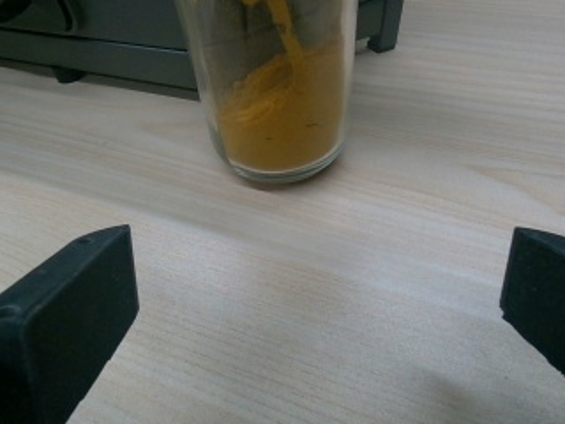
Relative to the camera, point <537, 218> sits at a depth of 143mm.
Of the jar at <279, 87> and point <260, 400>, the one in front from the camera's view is point <260, 400>.
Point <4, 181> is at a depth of 174mm.
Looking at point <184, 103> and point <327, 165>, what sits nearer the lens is point <327, 165>.
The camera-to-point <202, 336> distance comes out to 120mm.
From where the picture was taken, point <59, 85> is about 228mm away.
